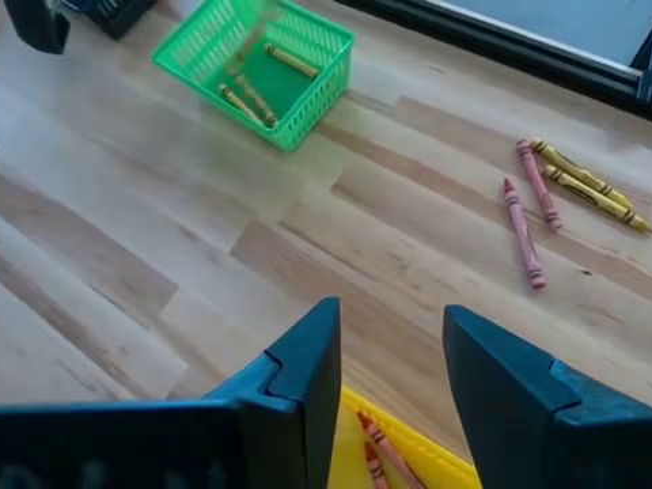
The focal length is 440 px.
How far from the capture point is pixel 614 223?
0.32 m

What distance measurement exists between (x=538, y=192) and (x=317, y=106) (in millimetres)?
196

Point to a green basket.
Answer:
(325, 61)

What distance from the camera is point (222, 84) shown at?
0.44 m

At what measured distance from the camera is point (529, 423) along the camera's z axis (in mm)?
63

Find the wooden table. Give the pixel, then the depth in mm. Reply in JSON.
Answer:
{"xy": [122, 272], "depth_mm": 398}

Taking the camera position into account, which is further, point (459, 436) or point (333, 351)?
point (459, 436)

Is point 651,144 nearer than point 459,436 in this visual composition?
No

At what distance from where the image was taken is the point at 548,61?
1.188 ft

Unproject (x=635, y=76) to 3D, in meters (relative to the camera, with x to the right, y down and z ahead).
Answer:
(0.249, -0.135, 0.334)

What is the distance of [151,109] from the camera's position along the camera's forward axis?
45.6 cm

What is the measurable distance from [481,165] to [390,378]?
0.616 feet

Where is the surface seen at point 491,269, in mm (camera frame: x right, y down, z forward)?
(127, 19, 329)

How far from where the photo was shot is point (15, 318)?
0.41 meters

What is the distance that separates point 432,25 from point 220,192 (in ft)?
0.82

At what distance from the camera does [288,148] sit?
0.39 metres

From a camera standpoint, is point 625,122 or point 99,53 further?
point 99,53

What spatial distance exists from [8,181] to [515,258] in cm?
48.5

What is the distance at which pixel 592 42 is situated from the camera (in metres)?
0.40
